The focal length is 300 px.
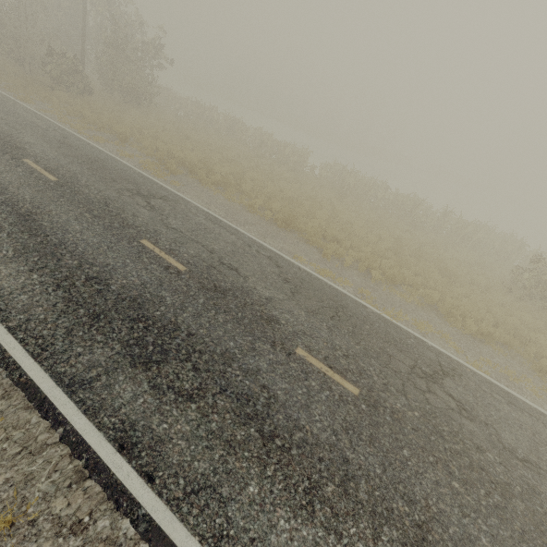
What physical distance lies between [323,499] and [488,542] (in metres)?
2.56

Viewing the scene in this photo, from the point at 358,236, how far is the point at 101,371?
42.3 ft

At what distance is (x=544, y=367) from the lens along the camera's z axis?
8999 millimetres

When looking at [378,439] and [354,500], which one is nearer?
[354,500]

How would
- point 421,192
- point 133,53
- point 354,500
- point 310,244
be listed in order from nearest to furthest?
point 354,500 < point 310,244 < point 133,53 < point 421,192

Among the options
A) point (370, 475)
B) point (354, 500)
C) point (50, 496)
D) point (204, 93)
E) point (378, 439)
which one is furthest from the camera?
point (204, 93)

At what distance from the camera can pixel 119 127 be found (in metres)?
15.6

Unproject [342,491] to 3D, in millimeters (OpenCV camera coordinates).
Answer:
(1012, 3198, 4283)

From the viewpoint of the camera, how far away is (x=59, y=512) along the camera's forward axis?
3418 mm

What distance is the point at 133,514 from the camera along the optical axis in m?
3.53

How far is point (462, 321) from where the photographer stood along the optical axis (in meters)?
10.5

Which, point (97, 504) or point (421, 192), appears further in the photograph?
point (421, 192)

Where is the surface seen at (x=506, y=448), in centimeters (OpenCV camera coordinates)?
(470, 353, 585)

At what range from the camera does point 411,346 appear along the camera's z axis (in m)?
7.89

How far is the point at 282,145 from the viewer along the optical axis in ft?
73.0

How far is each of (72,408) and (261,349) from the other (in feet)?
10.6

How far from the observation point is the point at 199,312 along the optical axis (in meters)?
6.44

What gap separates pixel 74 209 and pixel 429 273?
1292 centimetres

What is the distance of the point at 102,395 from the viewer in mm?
4485

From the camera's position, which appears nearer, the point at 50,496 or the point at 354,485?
the point at 50,496

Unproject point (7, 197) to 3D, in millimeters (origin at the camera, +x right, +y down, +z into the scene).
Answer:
(-7030, -2014, 7930)
